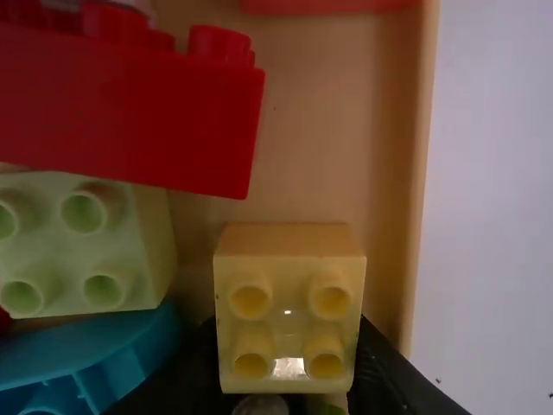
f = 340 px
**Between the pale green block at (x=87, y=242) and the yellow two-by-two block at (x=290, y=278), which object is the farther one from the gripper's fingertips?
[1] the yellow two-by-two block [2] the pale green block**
2

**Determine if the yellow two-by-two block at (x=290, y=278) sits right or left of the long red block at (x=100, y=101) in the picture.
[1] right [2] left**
1

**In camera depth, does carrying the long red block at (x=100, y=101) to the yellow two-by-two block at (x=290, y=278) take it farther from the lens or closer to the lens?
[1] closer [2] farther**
2

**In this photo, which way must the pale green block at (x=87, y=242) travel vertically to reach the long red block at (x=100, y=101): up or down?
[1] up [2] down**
1

